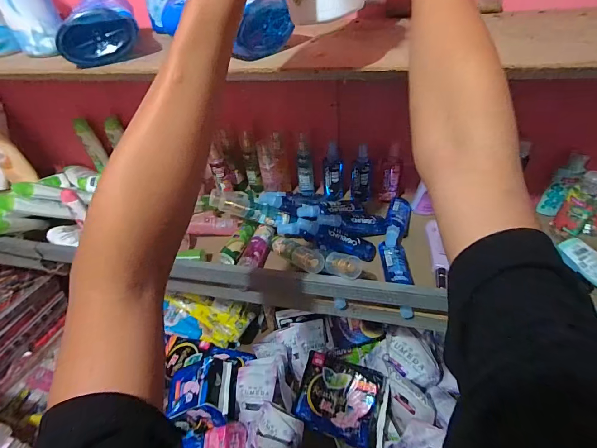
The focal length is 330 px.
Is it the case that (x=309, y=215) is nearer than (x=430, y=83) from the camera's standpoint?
No

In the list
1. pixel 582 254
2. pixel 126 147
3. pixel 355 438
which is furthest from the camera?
pixel 355 438

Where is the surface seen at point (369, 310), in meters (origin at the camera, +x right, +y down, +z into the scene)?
(0.115, 0.140, 0.550)

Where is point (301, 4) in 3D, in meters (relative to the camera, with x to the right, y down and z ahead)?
(0.002, -0.196, 0.284)

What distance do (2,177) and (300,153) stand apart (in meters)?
0.766

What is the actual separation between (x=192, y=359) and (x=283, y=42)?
2.616 feet

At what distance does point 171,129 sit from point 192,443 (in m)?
0.751

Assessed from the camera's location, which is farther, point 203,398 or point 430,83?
point 203,398

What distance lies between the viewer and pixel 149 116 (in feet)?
0.744

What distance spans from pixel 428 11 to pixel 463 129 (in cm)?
12.1

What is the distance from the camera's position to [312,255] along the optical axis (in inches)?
20.41

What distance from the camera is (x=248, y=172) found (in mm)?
750

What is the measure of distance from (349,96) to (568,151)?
396mm

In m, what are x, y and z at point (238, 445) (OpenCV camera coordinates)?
(-0.131, 0.483, 0.754)

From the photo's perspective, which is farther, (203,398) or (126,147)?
(203,398)

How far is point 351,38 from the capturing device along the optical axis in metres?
0.429

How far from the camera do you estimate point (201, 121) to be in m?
0.243

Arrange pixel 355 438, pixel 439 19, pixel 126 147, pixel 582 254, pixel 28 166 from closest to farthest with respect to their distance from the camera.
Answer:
pixel 126 147, pixel 439 19, pixel 582 254, pixel 355 438, pixel 28 166

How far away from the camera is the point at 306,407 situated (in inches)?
30.22

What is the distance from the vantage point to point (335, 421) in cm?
73.4

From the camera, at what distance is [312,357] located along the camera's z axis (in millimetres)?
808

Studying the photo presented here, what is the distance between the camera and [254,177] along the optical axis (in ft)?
2.467

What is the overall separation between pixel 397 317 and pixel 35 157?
3.154ft
